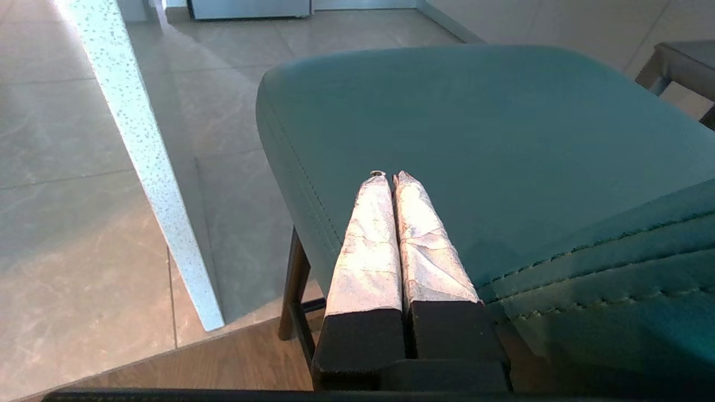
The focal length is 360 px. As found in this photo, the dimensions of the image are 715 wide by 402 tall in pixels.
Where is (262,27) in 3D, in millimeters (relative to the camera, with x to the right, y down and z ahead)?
(-502, -941, 1904)

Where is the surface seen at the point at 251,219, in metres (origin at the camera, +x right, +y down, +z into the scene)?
(-0.294, 0.040, 1.007)

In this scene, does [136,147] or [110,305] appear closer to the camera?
[136,147]

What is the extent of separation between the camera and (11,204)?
947 mm

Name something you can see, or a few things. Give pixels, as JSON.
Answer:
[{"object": "teal seat", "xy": [475, 140]}]

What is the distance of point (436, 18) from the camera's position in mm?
2084

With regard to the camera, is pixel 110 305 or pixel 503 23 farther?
pixel 503 23

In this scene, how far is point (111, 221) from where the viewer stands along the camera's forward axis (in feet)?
3.111

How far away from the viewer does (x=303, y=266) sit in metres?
0.552

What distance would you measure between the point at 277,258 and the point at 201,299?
0.264 metres

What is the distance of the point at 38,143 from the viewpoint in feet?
3.679

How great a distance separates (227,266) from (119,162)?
0.542m

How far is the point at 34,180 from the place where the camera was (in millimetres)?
1016

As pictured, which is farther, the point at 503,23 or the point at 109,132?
the point at 503,23

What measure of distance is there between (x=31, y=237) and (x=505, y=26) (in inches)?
75.09

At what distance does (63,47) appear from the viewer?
152.4 centimetres

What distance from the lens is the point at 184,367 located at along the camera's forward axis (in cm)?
71.5

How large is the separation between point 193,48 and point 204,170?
85.3 centimetres
